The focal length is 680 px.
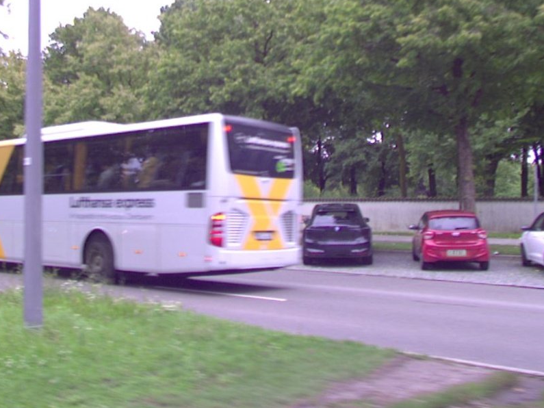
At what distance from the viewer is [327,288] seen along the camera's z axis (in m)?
13.6

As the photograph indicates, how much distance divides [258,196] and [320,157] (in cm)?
166

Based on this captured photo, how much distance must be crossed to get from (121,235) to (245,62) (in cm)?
1166

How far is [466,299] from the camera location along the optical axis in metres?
12.2

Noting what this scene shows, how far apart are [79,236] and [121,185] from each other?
164 centimetres

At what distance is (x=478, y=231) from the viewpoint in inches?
688

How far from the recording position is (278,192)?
1093 centimetres

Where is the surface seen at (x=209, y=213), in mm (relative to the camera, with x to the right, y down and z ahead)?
(-1087, 150, 11584)

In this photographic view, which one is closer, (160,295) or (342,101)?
(160,295)

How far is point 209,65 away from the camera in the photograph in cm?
2308

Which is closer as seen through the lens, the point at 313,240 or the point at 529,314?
the point at 529,314

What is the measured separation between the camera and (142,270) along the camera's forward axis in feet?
41.4

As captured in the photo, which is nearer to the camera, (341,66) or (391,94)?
(341,66)

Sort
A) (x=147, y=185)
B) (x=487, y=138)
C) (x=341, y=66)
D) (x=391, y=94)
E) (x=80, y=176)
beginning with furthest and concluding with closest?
(x=487, y=138)
(x=391, y=94)
(x=341, y=66)
(x=80, y=176)
(x=147, y=185)

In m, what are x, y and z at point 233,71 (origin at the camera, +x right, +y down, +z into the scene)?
(-1.31, -4.34, 22.88)

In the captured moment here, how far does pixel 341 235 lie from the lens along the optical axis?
12433mm

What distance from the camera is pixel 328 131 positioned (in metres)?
12.5

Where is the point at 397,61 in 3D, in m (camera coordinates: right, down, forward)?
(3.78, -4.21, 21.04)

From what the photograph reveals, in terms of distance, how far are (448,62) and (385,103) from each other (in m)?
3.91

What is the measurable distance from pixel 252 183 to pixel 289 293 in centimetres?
225

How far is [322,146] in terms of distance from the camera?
464 inches

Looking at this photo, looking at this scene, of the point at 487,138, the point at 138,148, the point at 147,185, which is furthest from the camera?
the point at 487,138

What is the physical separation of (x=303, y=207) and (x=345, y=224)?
4.54 ft
